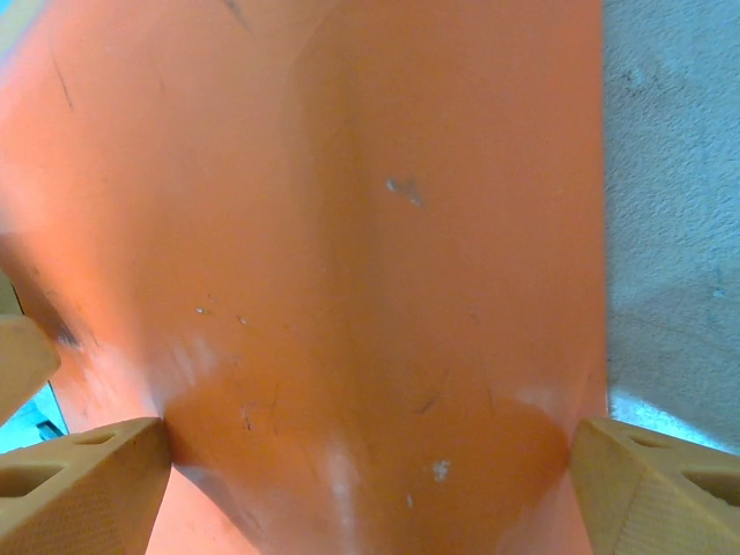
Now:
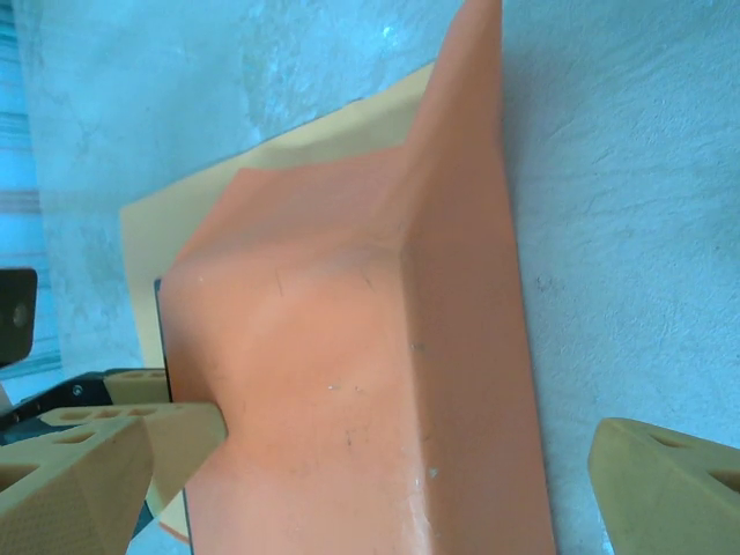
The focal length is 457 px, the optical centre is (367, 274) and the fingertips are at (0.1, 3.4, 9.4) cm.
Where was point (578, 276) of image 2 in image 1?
[719, 60]
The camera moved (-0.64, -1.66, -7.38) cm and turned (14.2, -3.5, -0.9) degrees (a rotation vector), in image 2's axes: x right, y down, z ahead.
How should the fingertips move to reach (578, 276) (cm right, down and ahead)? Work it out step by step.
In image 1: (719, 60)
Lens distortion: small
With the camera's turn undone = (719, 60) rotated by (-14.2, 3.5, 0.9) degrees = (737, 185)
Disparity in x = 737 − 578 = 159 px
Pixels from centre = 737 − 367 = 370 px
Depth = (focal length × move right − pixels from centre × move ahead) ÷ disparity = (457 × (-0.64) − 370 × (-7.38)) ÷ 159 = (-292.48 − (-2730.6)) ÷ 159 = 2438.12 ÷ 159 = 15.3 cm
Right of the camera = (x − centre x) × depth ÷ focal length = (578 − 367) × 15.3 ÷ 457 = 7.1 cm
Down from the camera = (y − centre y) × depth ÷ focal length = (276 − 274) × 15.3 ÷ 457 = 0.1 cm
From the fingertips = (right, down, depth) − fingertips = (7.1, 0.1, 15.3) − (0.1, 3.4, 9.4) = (7.0, -3.3, 5.9) cm
Would the fingertips close on that exact spot? no
